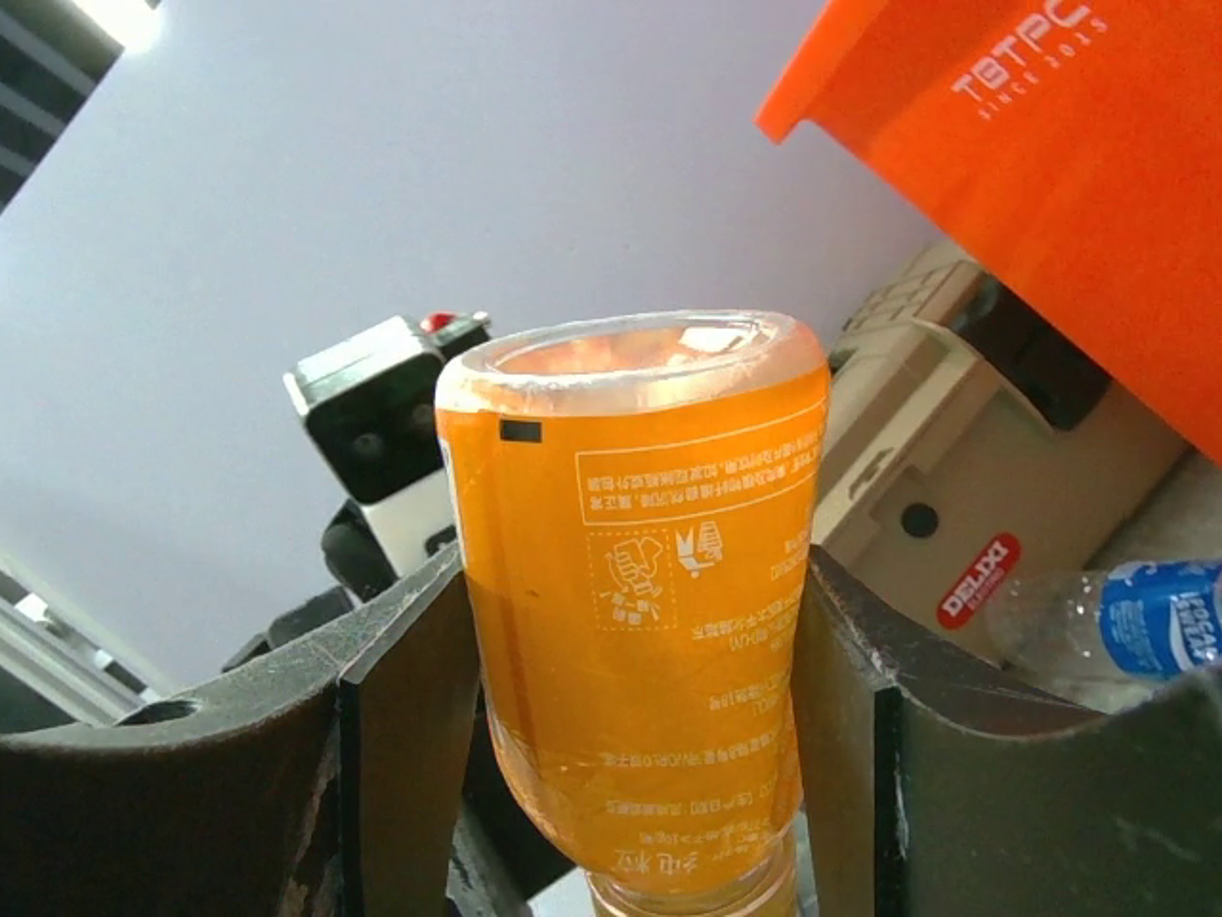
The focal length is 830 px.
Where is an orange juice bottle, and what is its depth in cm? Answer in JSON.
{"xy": [629, 428], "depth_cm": 9.9}
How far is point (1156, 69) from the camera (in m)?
0.27
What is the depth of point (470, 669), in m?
0.12
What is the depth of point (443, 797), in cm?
11.0
